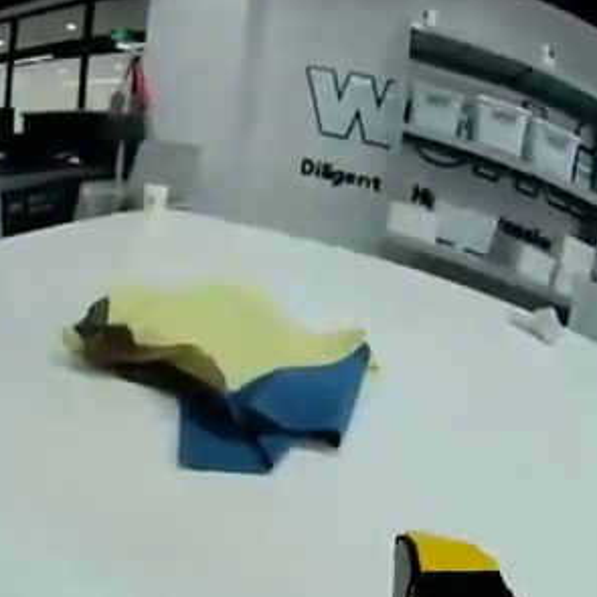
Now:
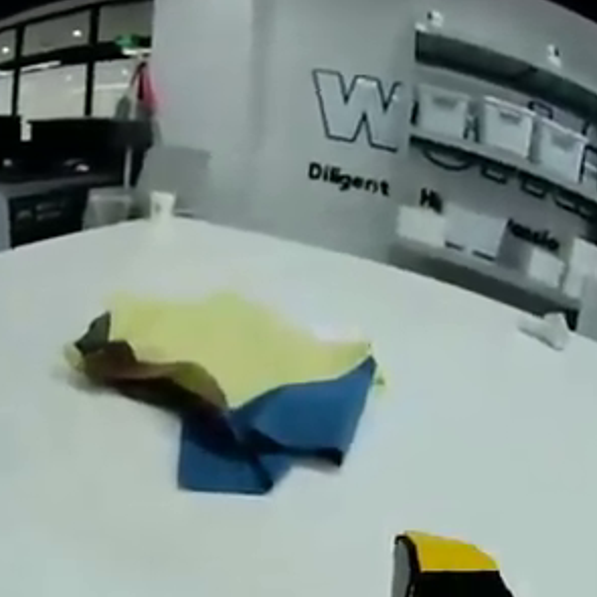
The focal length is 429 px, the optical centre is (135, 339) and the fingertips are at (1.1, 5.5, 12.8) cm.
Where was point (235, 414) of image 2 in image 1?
[234, 396]
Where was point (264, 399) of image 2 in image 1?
[262, 382]
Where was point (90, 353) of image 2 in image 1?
[89, 336]
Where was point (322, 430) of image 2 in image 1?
[320, 413]
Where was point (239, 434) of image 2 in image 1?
[238, 415]
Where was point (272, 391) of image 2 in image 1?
[269, 374]
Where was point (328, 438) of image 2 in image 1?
[326, 421]
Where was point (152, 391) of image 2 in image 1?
[151, 374]
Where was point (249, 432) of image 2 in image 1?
[248, 412]
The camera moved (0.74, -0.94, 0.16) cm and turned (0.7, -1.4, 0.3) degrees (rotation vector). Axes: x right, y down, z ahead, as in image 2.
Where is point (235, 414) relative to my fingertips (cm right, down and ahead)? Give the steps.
In image 1: (234, 396)
Lens distortion: too large to triangulate
Estimated depth: about 31.8 cm
Right of the camera: about 7.7 cm
Down from the camera: about 5.8 cm
From the fingertips = (right, down, depth) - fingertips = (7.7, 5.8, 31.8) - (1.1, 5.5, 12.8) = (6.6, 0.3, 19.0) cm
Between the fingers? no
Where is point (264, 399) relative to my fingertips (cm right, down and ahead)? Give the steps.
In image 1: (262, 382)
Lens distortion: too large to triangulate
Estimated depth: about 33.6 cm
Right of the camera: about 10.5 cm
Down from the camera: about 4.9 cm
From the fingertips = (right, down, depth) - fingertips = (10.5, 4.9, 33.6) - (1.1, 5.5, 12.8) = (9.4, -0.6, 20.8) cm
Between the fingers? no
